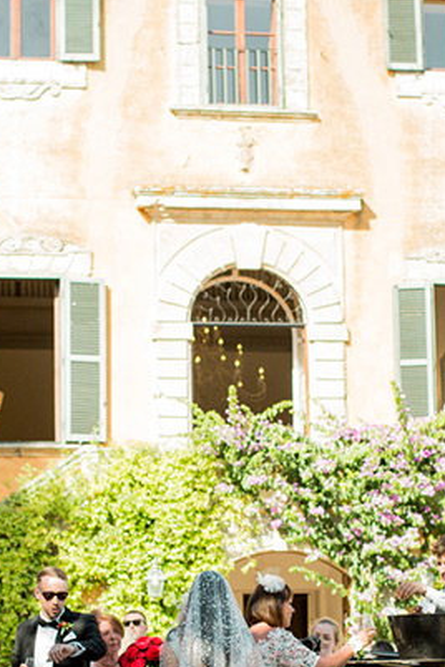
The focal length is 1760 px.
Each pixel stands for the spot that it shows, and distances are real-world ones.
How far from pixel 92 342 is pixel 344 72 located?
4.40 m

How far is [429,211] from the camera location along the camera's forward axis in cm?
2040

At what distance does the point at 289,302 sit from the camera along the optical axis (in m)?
20.5

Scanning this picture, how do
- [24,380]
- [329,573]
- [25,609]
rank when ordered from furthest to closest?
[24,380] > [329,573] > [25,609]

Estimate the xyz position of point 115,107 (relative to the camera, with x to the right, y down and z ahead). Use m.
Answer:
(-1.21, -2.54, 20.18)

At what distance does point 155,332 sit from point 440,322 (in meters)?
4.97

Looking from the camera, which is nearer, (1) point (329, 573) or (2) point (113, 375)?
(2) point (113, 375)

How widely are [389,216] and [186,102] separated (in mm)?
2645

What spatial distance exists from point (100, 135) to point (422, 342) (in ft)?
14.2

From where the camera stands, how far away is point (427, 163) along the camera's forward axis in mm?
20552

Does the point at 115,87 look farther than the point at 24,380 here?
No

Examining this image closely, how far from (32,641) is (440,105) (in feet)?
41.1

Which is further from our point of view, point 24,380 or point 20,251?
point 24,380

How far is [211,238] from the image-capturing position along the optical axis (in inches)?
782

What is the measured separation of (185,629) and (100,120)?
11678 mm

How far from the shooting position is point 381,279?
20132 millimetres

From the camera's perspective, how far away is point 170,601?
718 inches

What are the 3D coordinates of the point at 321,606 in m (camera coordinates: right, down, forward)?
(1.41, 3.88, 24.77)

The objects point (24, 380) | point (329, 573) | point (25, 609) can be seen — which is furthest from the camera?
point (24, 380)

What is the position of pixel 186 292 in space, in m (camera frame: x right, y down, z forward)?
(-0.40, -0.45, 19.68)

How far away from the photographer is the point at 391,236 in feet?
66.6

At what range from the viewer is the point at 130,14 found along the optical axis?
67.1 feet

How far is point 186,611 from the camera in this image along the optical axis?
9295 millimetres
